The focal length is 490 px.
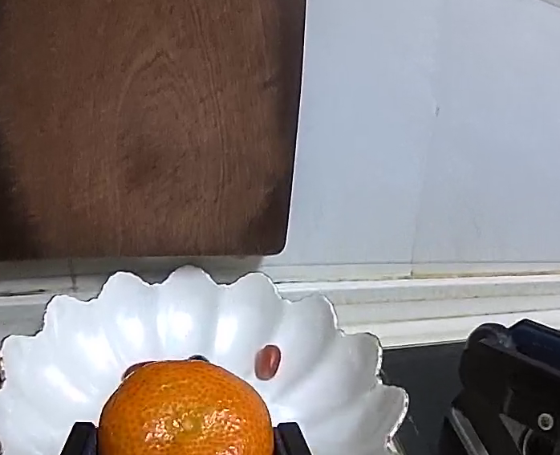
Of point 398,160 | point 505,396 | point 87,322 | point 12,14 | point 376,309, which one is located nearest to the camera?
point 505,396

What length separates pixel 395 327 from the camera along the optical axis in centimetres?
50.0

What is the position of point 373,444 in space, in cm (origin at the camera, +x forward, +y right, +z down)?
(29.9, 6.6, 13.8)

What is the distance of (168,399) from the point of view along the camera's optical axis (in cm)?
10.1

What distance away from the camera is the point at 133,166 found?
14.33 inches

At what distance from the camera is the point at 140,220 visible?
0.382 metres

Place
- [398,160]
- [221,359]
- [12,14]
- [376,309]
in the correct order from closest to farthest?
[12,14] → [221,359] → [398,160] → [376,309]

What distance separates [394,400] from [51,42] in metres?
0.345

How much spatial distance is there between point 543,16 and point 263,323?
0.423 meters

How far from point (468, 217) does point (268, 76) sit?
0.889ft

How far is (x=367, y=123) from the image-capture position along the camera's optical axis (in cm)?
43.1

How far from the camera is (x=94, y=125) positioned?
0.343m

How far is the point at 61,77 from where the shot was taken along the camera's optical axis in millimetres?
323

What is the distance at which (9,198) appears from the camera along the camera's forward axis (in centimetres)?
34.6

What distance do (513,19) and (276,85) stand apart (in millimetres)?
263

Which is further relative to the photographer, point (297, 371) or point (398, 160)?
point (398, 160)

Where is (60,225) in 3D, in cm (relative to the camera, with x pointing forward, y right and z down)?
(36.6, -17.3, -0.5)

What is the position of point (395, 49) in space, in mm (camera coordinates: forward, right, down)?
(408, 106, -157)

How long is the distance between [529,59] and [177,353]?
1.482 feet

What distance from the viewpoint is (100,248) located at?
15.08 inches

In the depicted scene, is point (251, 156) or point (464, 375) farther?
point (251, 156)

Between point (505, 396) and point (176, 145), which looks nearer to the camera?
point (505, 396)

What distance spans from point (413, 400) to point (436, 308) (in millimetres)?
147
